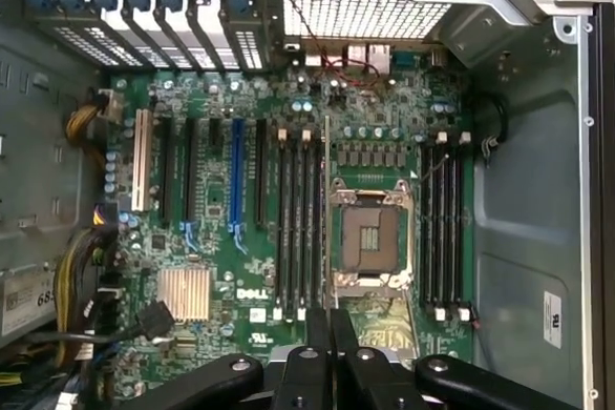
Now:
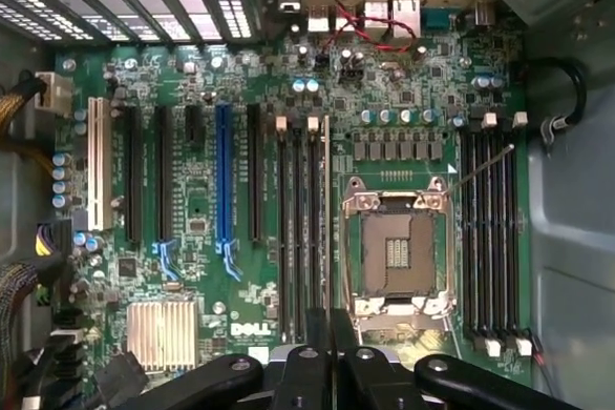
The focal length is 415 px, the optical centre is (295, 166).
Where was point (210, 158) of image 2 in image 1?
[226, 159]
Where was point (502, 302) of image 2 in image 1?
[450, 280]
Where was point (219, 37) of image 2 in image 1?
[237, 67]
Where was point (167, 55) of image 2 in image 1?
[196, 78]
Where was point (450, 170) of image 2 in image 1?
[412, 175]
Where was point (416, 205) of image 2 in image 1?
[384, 201]
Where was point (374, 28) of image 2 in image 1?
[354, 65]
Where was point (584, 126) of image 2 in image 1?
[509, 145]
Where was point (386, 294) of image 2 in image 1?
[359, 270]
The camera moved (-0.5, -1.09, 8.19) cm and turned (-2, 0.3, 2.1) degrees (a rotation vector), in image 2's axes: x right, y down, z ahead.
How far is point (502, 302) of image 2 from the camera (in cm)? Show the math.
In image 1: (450, 280)
Lens distortion: small
Corrected for the turn = (450, 280) rotated by (2, -0.3, -2.1) degrees = (450, 259)
Parallax in x = 450 − 502 = -52 px
Pixels from centre = 450 − 295 = 155 px
Depth = (focal length × move right − pixels from centre × move ahead) ÷ parallax = (415 × (-0.5) − 155 × 8.19) ÷ (-52) = (-207.5 − 1269.45) ÷ (-52) = -1476.95 ÷ (-52) = 28.4 cm
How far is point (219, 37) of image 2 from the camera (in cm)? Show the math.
In image 1: (237, 67)
Lens distortion: small
Corrected for the turn = (237, 67) rotated by (2, -0.3, -2.1) degrees = (230, 54)
Parallax in y = 54 − 37 = 17 px
Pixels from centre = 54 − 166 = -112 px
Depth = (focal length × move down − pixels from centre × move ahead) ÷ parallax = (415 × (-1.09) − (-112) × 8.19) ÷ 17 = (-452.35 − (-917.28)) ÷ 17 = 464.93 ÷ 17 = 27.3 cm
